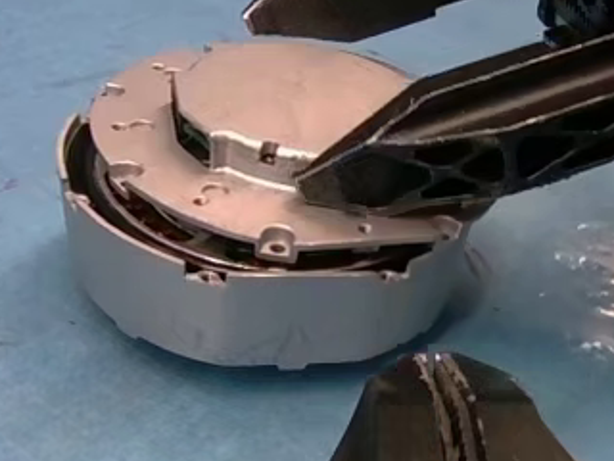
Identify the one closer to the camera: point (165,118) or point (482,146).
Closer: point (482,146)
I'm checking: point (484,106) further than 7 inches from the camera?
No
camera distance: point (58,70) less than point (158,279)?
No
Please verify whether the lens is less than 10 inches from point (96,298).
Yes
